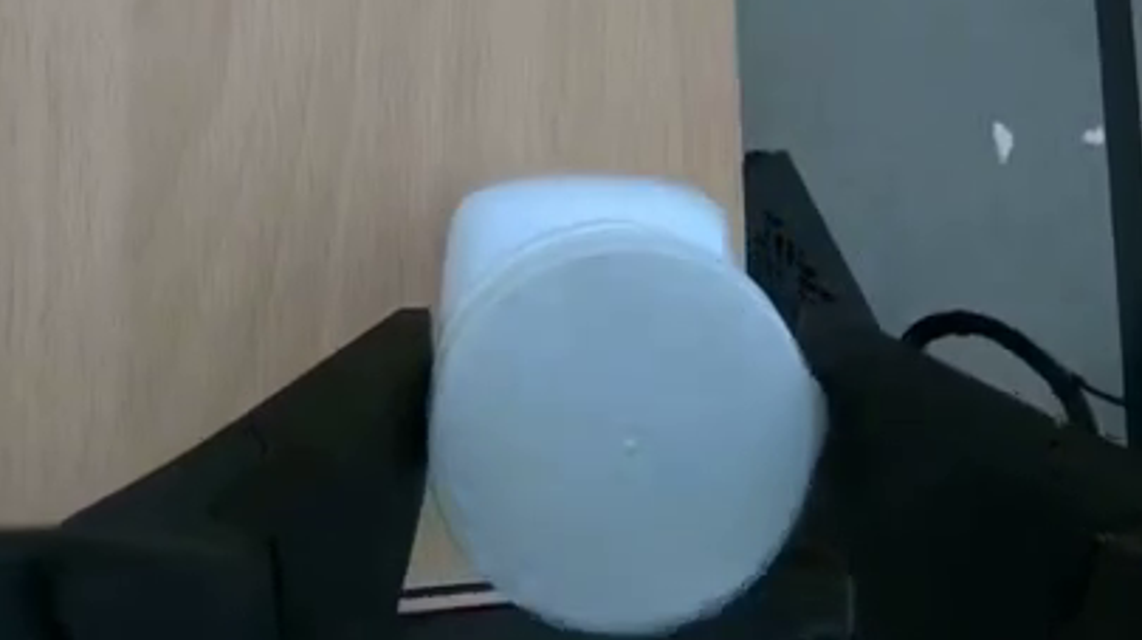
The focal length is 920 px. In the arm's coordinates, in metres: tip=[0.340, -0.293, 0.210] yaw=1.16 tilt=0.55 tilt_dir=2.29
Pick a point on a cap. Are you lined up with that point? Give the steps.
Cap: at (466, 351)
Spot straight below the gripper: (614, 342)
Offset right in the picture ≈ -0.021 m
Offset up in the picture ≈ 0.000 m
Picture right, in the arm's axes = (cos(yaw), sin(yaw)) = (cos(1.16), sin(1.16)) = (0.399, 0.917)
Picture up, in the arm's axes = (-sin(yaw), cos(yaw)) = (-0.917, 0.399)
Move = offset right × picture right + offset up × picture up = -0.021 × (0.399, 0.917) + 0.000 × (-0.917, 0.399) = (-0.008, -0.019) m
Goal = tip + move = (0.340, -0.293) + (-0.008, -0.019) = (0.332, -0.312) m
Length of the move = √((-0.008)² + (-0.019)²) = 0.021 m
Lined up (within 0.02 m)? 0.021 ≥ 0.02, so no
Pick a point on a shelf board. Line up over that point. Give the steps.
Shelf board: at (43, 12)
Spot straight below the gripper: (614, 342)
Offset right in the picture ≈ -0.082 m
Offset up in the picture ≈ 0.056 m
Picture right, in the arm's axes = (cos(yaw), sin(yaw)) = (cos(1.16), sin(1.16)) = (0.399, 0.917)
Picture up, in the arm's axes = (-sin(yaw), cos(yaw)) = (-0.917, 0.399)
Move = offset right × picture right + offset up × picture up = -0.082 × (0.399, 0.917) + 0.056 × (-0.917, 0.399) = (-0.084, -0.053) m
Goal = tip + move = (0.340, -0.293) + (-0.084, -0.053) = (0.256, -0.346) m
Length of the move = √((-0.084)² + (-0.053)²) = 0.099 m
Lined up before the move (within 0.02 m)? 0.099 ≥ 0.02, so no
